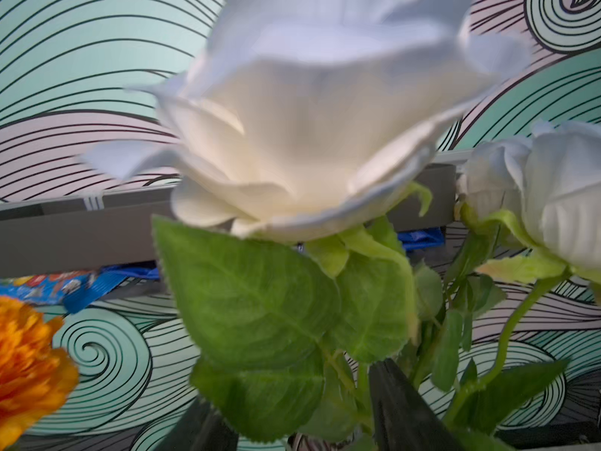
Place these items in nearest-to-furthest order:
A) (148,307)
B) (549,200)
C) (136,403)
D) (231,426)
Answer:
(231,426), (549,200), (148,307), (136,403)

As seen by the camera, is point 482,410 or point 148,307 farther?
point 148,307

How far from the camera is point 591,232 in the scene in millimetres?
92

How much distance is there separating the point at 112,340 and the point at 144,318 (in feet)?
0.20

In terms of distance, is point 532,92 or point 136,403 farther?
point 136,403

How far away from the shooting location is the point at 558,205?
99 mm

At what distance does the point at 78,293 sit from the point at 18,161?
0.27 meters

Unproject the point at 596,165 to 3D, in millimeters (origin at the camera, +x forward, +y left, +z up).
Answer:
(93, -111, 21)

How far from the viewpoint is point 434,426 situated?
2.47 inches

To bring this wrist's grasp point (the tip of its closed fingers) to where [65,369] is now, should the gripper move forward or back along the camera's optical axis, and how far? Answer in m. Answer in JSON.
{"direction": "forward", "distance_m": 0.028}

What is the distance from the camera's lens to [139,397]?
15.31 inches

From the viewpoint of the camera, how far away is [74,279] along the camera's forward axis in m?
0.17

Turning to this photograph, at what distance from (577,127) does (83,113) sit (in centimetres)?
42.8

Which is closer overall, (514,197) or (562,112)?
(514,197)

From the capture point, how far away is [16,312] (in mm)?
121

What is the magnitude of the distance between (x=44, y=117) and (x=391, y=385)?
1.413 ft

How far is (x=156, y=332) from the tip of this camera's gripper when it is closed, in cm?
35.6

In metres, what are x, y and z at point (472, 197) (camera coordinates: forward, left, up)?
(0.152, -0.104, 0.016)

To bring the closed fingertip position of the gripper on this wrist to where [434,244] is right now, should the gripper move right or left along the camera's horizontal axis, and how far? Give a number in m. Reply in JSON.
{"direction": "right", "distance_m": 0.091}

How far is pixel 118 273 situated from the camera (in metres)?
0.17

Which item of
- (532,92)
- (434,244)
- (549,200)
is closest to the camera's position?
(549,200)

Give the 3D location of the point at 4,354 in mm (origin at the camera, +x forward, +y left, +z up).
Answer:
(109, 125, -51)

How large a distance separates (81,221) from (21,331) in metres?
0.07

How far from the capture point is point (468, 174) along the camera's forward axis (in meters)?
0.15

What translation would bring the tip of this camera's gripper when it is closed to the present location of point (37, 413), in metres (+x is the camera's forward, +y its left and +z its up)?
(0.012, 0.112, -0.024)

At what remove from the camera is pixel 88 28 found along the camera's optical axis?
0.28m

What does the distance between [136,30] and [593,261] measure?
404 mm
